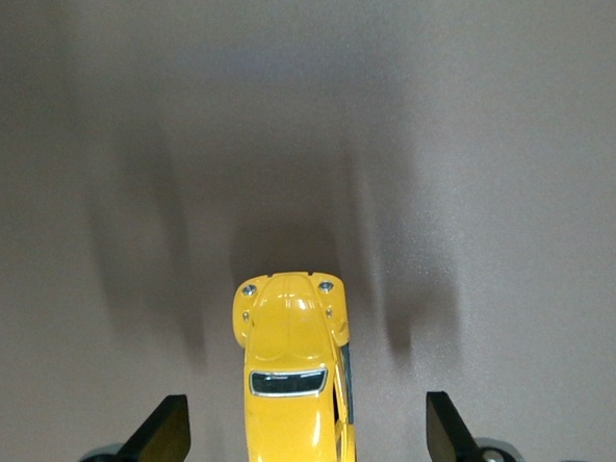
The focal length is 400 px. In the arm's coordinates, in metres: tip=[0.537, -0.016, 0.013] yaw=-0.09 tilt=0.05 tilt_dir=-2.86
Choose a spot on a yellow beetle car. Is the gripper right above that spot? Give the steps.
Yellow beetle car: at (297, 396)
Spot straight below the gripper: (309, 397)
Error right in the picture ≈ 0.000 m
Error up in the picture ≈ 0.015 m
Picture right, in the arm's axes = (cos(yaw), sin(yaw)) = (cos(-0.09), sin(-0.09)) = (0.996, -0.090)
Picture up, in the arm's axes = (-sin(yaw), cos(yaw)) = (0.090, 0.996)
Move = error right · picture right + error up · picture up = 0.000 · (0.996, -0.090) + 0.015 · (0.090, 0.996) = (0.001, 0.015) m
Target = tip + move = (0.537, -0.016) + (0.001, 0.015) = (0.538, -0.001) m
Distance to move = √(0.001² + 0.015²) = 0.015 m
Lined up (within 0.02 m)? 0.015 < 0.02, so yes
